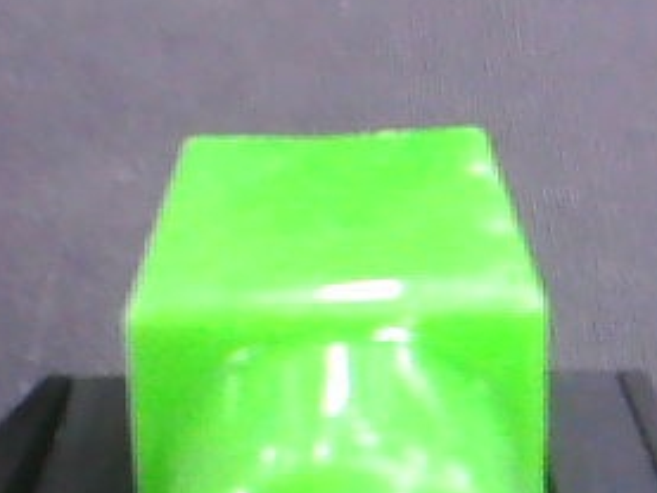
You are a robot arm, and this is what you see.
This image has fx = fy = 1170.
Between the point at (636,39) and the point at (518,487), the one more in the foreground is the point at (518,487).
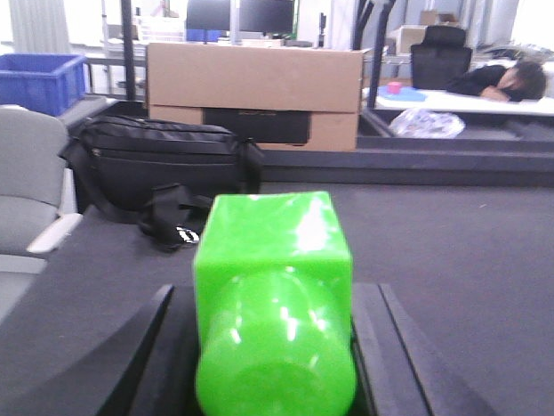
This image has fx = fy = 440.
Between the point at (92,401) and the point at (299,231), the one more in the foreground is the point at (92,401).
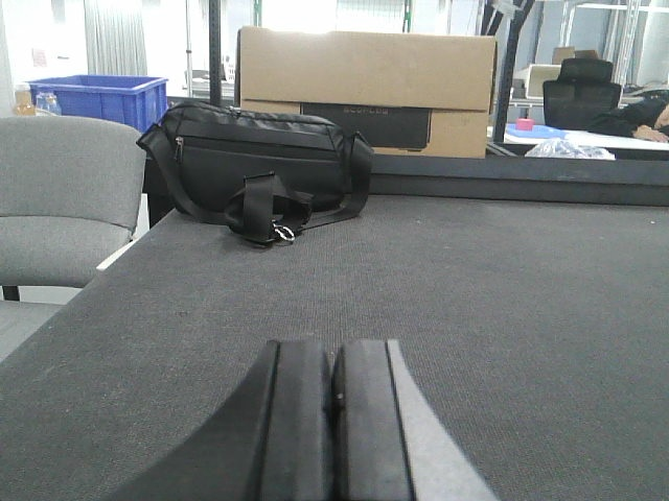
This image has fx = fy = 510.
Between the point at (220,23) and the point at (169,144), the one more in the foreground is the point at (169,144).
